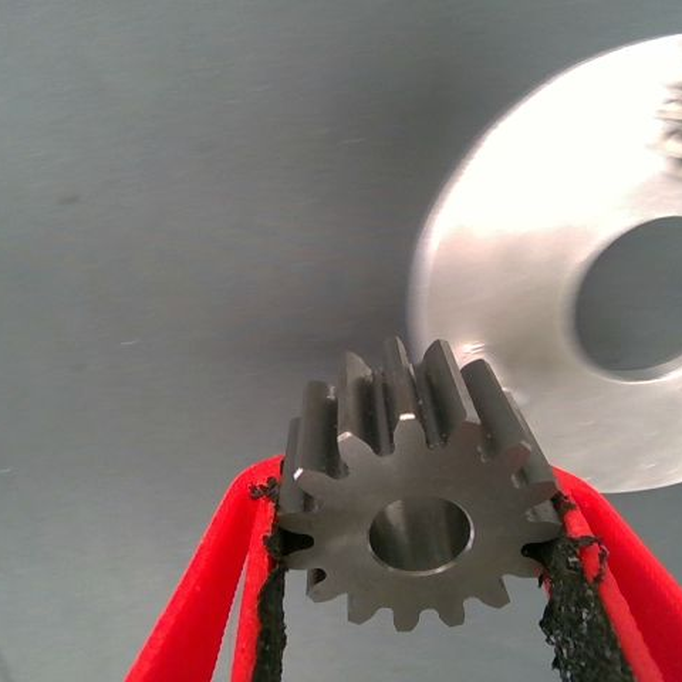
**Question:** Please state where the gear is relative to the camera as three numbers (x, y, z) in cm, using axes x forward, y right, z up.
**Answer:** (7.6, 0.9, -1.9)

